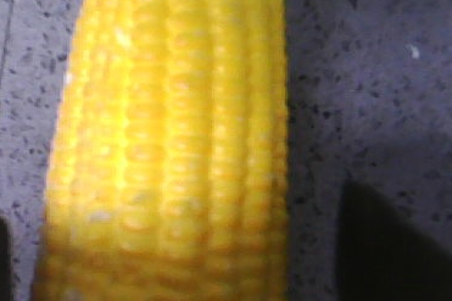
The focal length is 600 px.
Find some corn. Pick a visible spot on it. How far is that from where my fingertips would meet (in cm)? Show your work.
Where the fingertips would meet: pixel (180, 249), depth ~ 11.7 cm
Corn: pixel (160, 293), depth ~ 10.2 cm
Ahead = object depth - fingertip depth = 10.2 - 11.7 = -1.5 cm
Right of the fingertips ~ -0.4 cm
Down from the fingertips ~ 0.3 cm
Total distance = sqrt(ahead**2 + right**2 + down**2) = sqrt((-1.5)**2 + (-0.4)**2 + 0.3**2) = 1.6 cm
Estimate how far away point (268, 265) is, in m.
0.11
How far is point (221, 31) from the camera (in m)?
0.12
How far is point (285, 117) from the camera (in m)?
0.13
